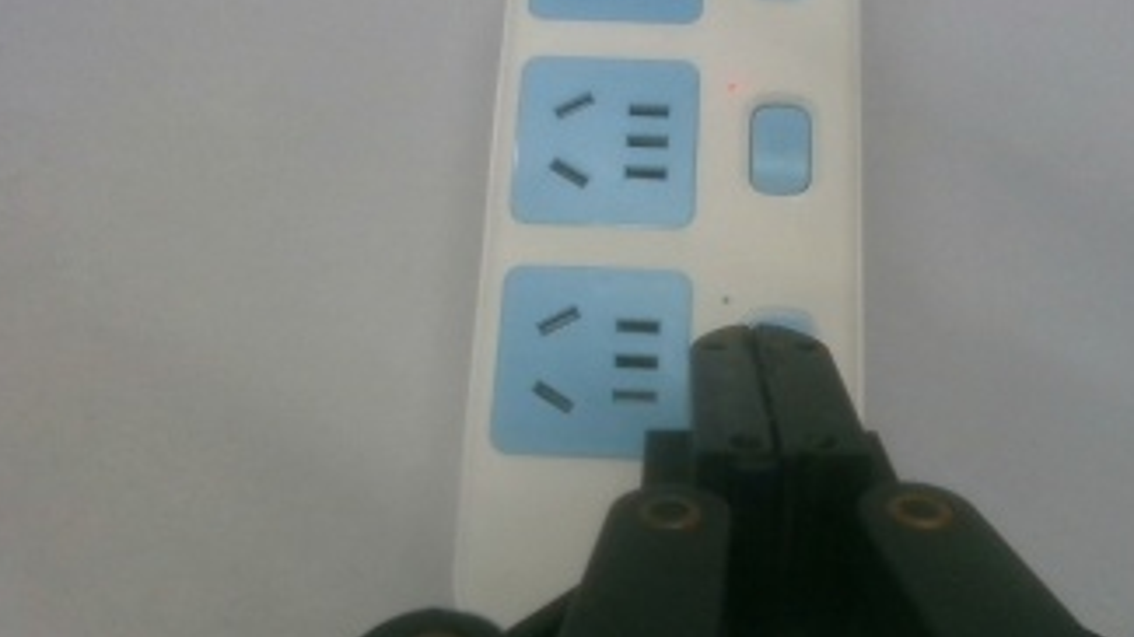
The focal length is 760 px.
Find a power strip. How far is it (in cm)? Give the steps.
Location: (673, 201)
Edge pixels: (484, 269), (859, 269)
Apparent span = 859 − 484 = 375 px
Real span ≈ 6.8 cm
Distance from the camera = focal length × real span ÷ apparent span = 760 × 6.8 ÷ 375 = 13.8 cm
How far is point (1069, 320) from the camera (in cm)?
16.9
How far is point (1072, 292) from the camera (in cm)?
17.0
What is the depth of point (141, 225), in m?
0.169
